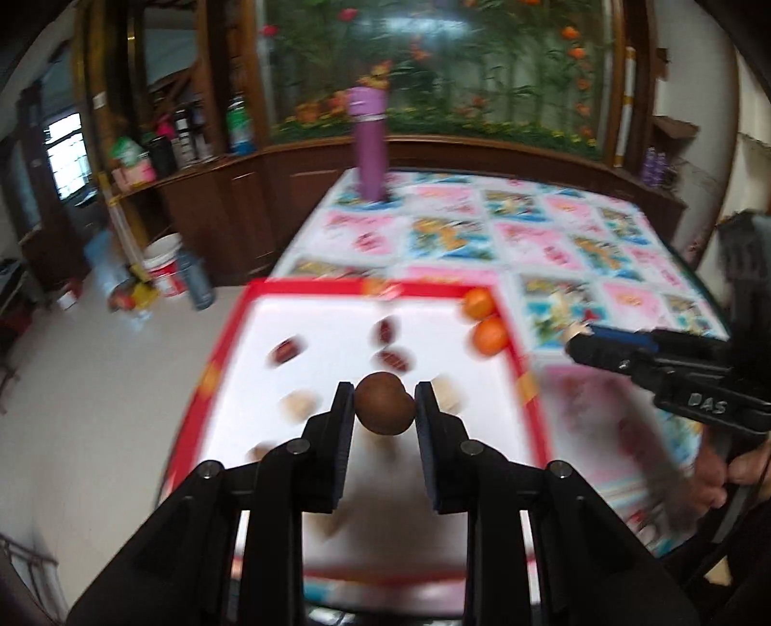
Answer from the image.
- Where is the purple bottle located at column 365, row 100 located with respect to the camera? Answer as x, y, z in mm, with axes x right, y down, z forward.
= (-28, -356, 392)
